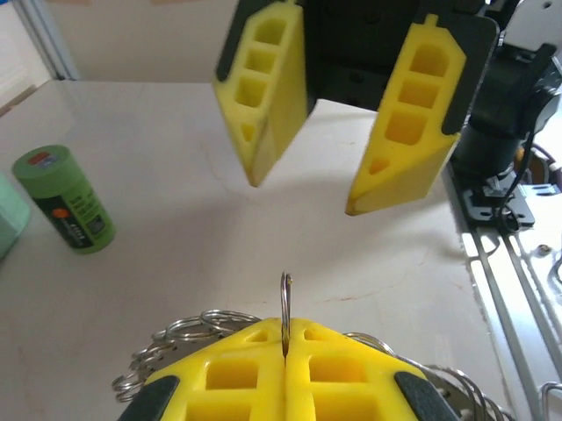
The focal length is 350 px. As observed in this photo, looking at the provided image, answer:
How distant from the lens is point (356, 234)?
37.0 centimetres

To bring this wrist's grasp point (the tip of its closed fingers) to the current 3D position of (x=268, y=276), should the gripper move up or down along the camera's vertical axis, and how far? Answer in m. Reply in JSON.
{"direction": "down", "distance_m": 0.030}

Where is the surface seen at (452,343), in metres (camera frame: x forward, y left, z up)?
(0.284, -0.142, -0.111)

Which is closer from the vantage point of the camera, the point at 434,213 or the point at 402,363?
the point at 402,363

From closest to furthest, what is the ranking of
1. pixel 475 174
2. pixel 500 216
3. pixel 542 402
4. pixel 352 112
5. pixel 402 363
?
pixel 402 363 → pixel 542 402 → pixel 500 216 → pixel 475 174 → pixel 352 112

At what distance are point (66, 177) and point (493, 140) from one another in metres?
0.434

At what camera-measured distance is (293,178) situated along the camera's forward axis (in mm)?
439

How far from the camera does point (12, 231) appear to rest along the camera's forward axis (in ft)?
1.234

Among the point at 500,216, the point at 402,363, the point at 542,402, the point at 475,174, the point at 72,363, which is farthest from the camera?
the point at 475,174

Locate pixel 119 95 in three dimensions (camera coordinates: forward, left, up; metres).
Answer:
(0.627, 0.295, 0.210)

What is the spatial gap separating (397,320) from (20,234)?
41.5 centimetres

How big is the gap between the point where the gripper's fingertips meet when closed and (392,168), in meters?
0.059

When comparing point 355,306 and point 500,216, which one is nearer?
point 355,306

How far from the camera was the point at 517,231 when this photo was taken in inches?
14.19

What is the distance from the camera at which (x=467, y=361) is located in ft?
0.894

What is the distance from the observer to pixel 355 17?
13.7 centimetres

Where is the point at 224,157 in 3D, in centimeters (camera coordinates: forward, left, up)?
(47.7, 7.9, 7.3)

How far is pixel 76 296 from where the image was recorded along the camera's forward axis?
33.0 cm

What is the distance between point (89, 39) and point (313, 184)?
60.6 cm

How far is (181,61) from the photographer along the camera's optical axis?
71.2cm

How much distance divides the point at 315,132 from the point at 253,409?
1.581ft

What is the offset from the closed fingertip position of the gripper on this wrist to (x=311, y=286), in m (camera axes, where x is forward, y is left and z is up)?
(0.234, -0.027, -0.038)

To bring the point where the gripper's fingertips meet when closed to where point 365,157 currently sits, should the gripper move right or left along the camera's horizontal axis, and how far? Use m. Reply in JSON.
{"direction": "right", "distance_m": 0.025}

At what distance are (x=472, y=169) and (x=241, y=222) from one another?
282 mm

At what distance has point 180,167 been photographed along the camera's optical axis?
18.38 inches

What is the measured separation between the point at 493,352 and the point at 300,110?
25.9 cm

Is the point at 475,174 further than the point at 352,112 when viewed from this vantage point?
No
